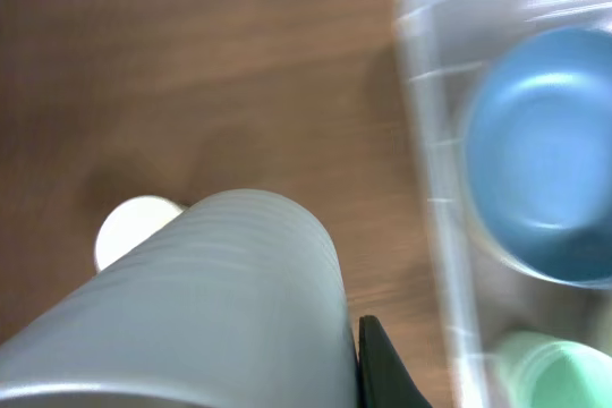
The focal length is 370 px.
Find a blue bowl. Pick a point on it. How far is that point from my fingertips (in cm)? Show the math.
Where the fingertips would meet: at (352, 335), depth: about 9.5 cm
Blue bowl: at (585, 143), depth: about 33.6 cm
Ahead = object depth - fingertip depth = 33.6 - 9.5 = 24.1 cm
Right of the fingertips: about 21.2 cm
Down from the fingertips: about -9.1 cm
Straight-line distance = sqrt(ahead^2 + right^2 + down^2) = sqrt(24.1^2 + 21.2^2 + (-9.1)^2) = 33.4 cm
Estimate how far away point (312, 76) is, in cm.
38.3
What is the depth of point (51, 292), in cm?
37.8
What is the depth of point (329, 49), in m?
0.384
